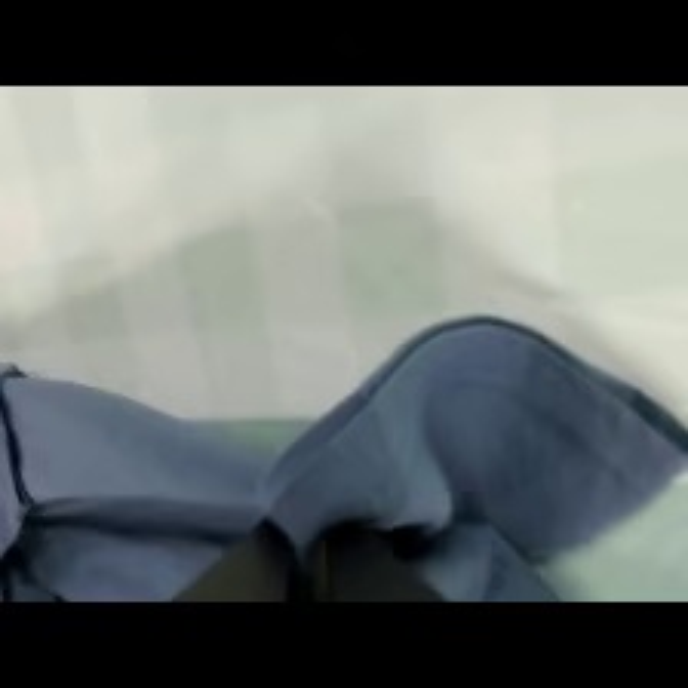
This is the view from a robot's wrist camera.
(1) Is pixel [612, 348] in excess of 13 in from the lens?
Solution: no
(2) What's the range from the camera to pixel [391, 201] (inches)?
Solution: 10.2 in, roughly.
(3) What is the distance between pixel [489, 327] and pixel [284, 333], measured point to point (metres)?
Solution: 0.088 m
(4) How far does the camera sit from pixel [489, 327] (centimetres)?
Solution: It's roughly 25.3 cm from the lens.
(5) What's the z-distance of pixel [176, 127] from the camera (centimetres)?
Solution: Estimated at 29.2 cm.
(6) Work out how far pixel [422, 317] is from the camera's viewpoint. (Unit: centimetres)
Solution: Depth: 26.7 cm.
